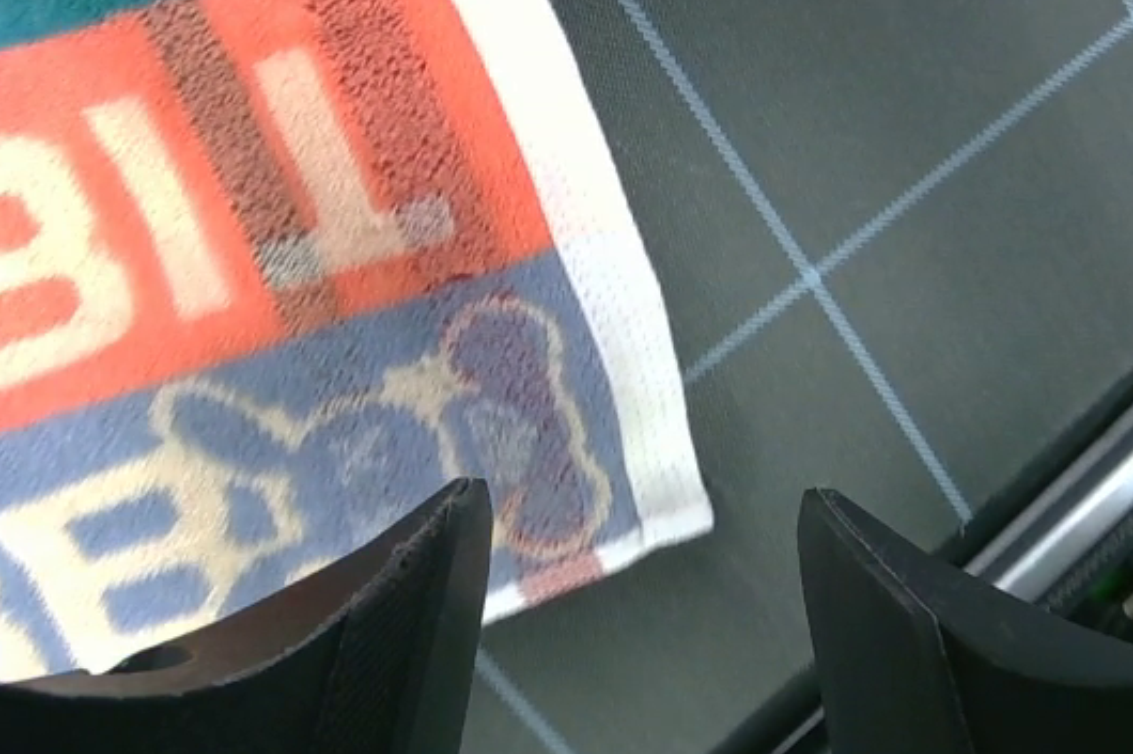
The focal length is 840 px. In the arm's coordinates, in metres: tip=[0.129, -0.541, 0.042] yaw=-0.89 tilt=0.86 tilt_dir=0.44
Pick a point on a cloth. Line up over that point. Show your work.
Cloth: at (311, 261)
Spot straight below the gripper: (613, 490)
Error right in the image ~ -0.057 m
Error up in the image ~ 0.045 m
Image right, in the arm's axes = (cos(yaw), sin(yaw)) = (cos(-0.89), sin(-0.89)) = (0.629, -0.777)
Image up, in the arm's axes = (-sin(yaw), cos(yaw)) = (0.777, 0.629)
Move = error right * image right + error up * image up = -0.057 * (0.629, -0.777) + 0.045 * (0.777, 0.629) = (-0.001, 0.073) m
New position = tip + move = (0.129, -0.541) + (-0.001, 0.073) = (0.128, -0.468) m
Distance to move = sqrt((-0.001)**2 + 0.073**2) = 0.073 m
Already lined up (within 0.02 m)? 0.073 >= 0.02, so no
